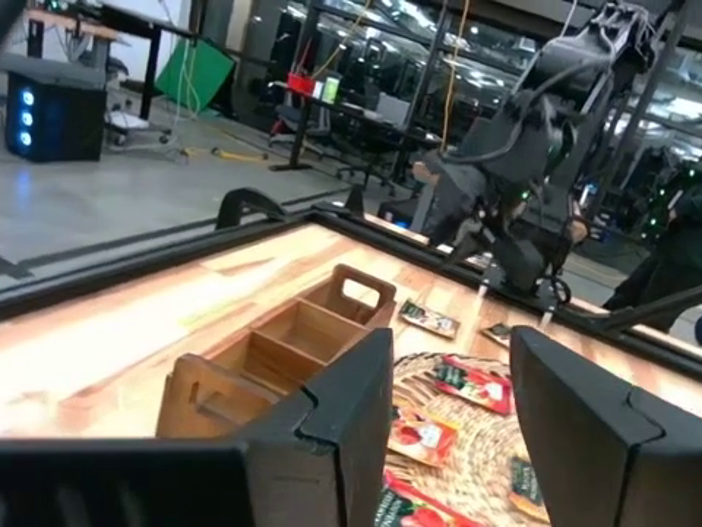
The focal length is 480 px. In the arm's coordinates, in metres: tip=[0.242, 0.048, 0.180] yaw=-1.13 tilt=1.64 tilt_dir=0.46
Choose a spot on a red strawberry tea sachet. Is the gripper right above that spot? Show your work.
Red strawberry tea sachet: at (462, 381)
Going straight down, the gripper lands: below the picture
Error right in the picture ≈ 0.101 m
Error up in the picture ≈ 0.323 m
Picture right, in the arm's axes = (cos(yaw), sin(yaw)) = (cos(-1.13), sin(-1.13)) = (0.427, -0.904)
Picture up, in the arm's axes = (-sin(yaw), cos(yaw)) = (0.904, 0.427)
Move = error right · picture right + error up · picture up = 0.101 · (0.427, -0.904) + 0.323 · (0.904, 0.427) = (0.335, 0.047) m
Target = tip + move = (0.242, 0.048) + (0.335, 0.047) = (0.577, 0.095) m
Length of the move = √(0.335² + 0.047²) = 0.338 m
Lined up (within 0.02 m)? 0.338 ≥ 0.02, so no
